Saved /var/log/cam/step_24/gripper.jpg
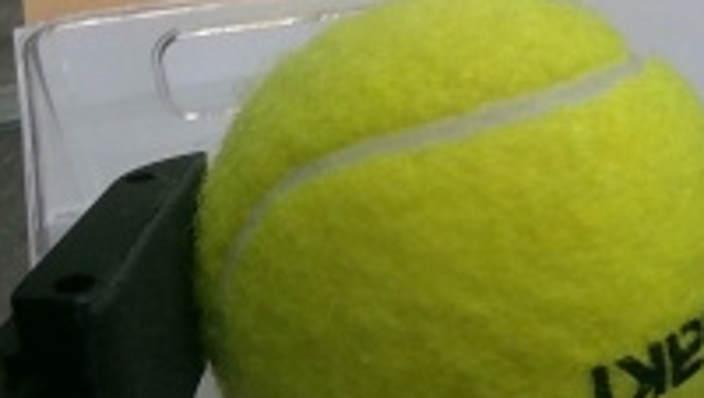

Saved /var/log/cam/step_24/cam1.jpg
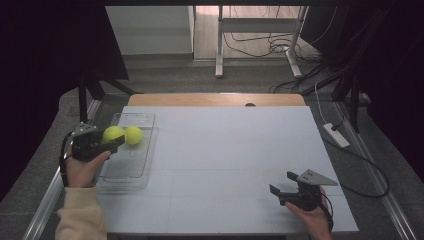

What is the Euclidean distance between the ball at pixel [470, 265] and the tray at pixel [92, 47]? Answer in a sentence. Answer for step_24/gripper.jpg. Measured in 3D, the distance from the ball at pixel [470, 265] to the tray at pixel [92, 47] is 11.6 in.
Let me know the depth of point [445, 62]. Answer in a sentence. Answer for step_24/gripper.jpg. Point [445, 62] is at a depth of 3.3 in.
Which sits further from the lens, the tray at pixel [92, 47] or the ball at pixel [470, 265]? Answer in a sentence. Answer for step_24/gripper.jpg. Ranking the ball at pixel [470, 265] and the tray at pixel [92, 47] by depth, the farther comes out as the tray.
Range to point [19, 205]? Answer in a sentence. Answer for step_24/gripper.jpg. Point [19, 205] lies at roughly 46.4 in from the camera.
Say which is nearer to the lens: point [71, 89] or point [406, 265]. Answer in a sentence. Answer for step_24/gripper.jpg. In the comparison between point [71, 89] and point [406, 265], the closer to the camera is point [406, 265].
